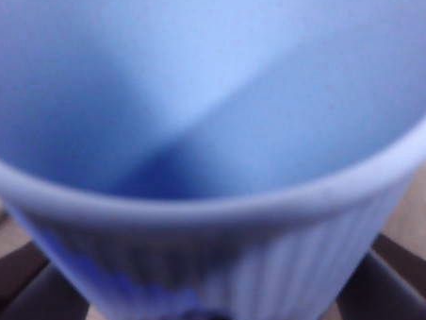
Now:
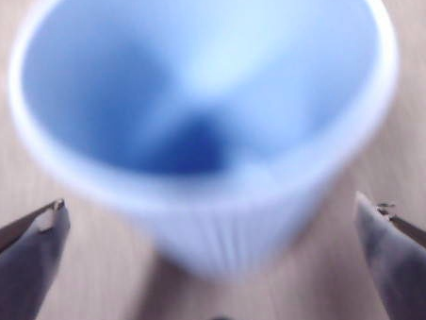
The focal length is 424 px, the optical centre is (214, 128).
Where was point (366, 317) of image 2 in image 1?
out of view
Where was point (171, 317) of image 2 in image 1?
out of view
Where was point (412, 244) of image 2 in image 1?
on the gripper
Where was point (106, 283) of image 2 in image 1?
out of view
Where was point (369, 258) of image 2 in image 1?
on the gripper
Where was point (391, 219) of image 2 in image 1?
on the gripper
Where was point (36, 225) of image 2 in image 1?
on the gripper
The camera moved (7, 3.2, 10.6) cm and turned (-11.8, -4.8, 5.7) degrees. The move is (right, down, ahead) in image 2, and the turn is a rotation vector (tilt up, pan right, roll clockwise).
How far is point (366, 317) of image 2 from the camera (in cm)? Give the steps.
In image 1: out of view, so can't triangulate
Estimated depth ≈ 15.6 cm
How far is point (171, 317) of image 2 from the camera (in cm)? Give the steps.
In image 1: out of view, so can't triangulate
Estimated depth ≈ 16.1 cm
